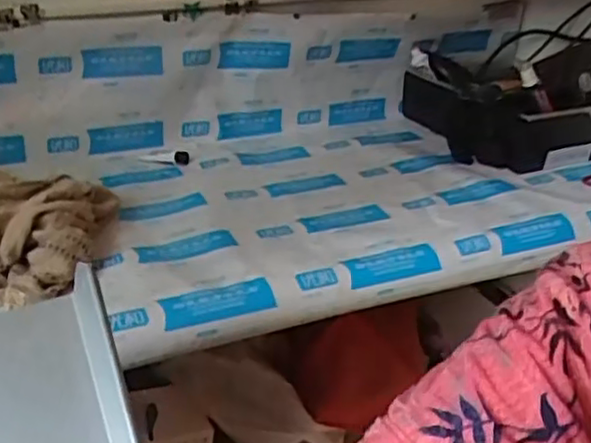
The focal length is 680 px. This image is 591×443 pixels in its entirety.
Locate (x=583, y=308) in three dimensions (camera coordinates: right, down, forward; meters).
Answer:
(0.118, 0.036, 0.282)

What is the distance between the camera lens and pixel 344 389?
88.7cm

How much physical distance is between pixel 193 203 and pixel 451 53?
1.767 feet

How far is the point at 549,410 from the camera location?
27.0cm

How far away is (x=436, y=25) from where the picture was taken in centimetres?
102.8

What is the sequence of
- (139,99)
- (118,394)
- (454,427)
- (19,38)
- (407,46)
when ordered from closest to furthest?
1. (454,427)
2. (118,394)
3. (19,38)
4. (139,99)
5. (407,46)

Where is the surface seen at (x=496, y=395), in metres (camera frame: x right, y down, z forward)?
(0.081, 0.070, 0.275)

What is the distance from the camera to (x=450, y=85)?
0.970 meters

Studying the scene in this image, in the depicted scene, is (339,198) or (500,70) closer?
(339,198)

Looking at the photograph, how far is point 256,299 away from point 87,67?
0.430 m

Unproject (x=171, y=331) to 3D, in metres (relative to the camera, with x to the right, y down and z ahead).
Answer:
(-0.104, 0.092, 0.570)

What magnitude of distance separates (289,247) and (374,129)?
1.291 feet

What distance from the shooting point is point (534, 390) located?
0.272 meters

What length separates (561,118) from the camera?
87.6cm

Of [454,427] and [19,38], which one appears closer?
[454,427]

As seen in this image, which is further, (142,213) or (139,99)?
(139,99)

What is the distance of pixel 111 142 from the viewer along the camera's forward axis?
35.88 inches

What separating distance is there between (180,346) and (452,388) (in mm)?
333

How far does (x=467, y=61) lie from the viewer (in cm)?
111.2

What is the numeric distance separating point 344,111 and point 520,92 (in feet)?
0.979

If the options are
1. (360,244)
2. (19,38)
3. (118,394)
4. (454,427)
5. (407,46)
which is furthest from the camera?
(407,46)

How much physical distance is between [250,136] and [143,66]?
7.23 inches

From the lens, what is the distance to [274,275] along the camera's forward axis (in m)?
0.629
